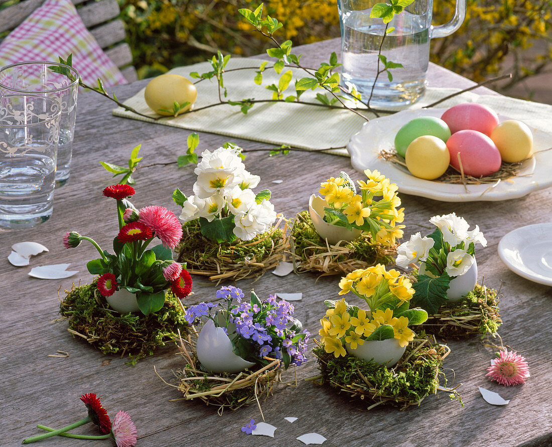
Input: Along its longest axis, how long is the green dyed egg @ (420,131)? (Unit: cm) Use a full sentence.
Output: In real life, the green dyed egg @ (420,131) is about 5.5 cm long.
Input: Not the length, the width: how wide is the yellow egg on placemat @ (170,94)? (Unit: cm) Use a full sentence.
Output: The width across the yellow egg on placemat @ (170,94) works out to 5.0 cm.
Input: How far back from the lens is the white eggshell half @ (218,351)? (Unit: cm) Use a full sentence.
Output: The depth of the white eggshell half @ (218,351) is 61.9 cm.
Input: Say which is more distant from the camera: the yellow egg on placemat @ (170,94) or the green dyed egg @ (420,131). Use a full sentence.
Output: Of the yellow egg on placemat @ (170,94) and the green dyed egg @ (420,131), the one farther from the camera is the yellow egg on placemat.
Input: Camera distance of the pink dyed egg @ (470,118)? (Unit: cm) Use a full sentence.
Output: Seen from the camera, the pink dyed egg @ (470,118) lies at a depth of 88.9 cm.
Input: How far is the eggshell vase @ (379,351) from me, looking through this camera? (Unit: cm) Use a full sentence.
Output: Measured from the camera, the eggshell vase @ (379,351) is 61.8 cm away.
